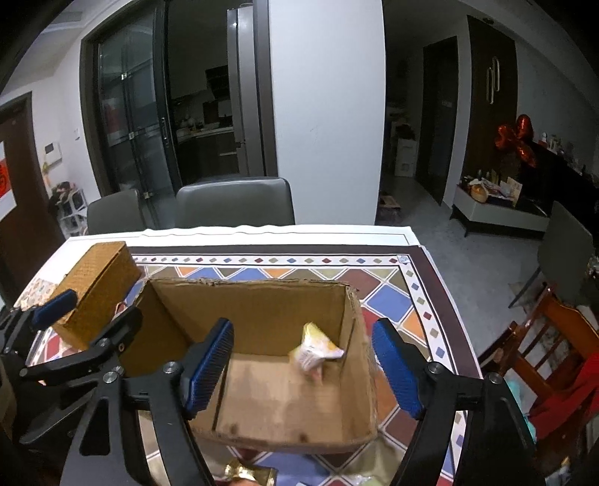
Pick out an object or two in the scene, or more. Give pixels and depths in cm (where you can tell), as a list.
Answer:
- gold-wrapped snack (246, 475)
- yellow-and-white snack packet (318, 349): 24.0 cm

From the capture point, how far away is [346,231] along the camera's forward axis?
0.569 meters

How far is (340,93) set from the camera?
3.133 ft

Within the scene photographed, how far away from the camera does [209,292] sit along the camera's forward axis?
228 mm

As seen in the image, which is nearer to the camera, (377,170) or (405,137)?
(377,170)

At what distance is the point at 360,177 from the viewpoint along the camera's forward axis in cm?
124.6

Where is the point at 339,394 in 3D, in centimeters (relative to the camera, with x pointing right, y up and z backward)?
(4.7, -17.6, -25.5)

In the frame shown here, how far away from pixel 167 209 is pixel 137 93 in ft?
3.173

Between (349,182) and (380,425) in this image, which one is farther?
(349,182)

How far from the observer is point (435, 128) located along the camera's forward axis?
7.396 feet

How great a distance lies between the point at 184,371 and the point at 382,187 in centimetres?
300.4

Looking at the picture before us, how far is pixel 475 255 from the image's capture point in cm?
159.7

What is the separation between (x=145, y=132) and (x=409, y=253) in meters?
1.746

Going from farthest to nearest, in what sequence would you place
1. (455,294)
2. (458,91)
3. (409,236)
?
(458,91), (455,294), (409,236)

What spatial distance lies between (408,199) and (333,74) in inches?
74.59

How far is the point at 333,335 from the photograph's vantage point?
26.7 centimetres

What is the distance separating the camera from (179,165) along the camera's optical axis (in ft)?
4.420

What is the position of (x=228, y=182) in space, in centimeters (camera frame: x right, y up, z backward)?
(-21.3, 21.6, -61.8)
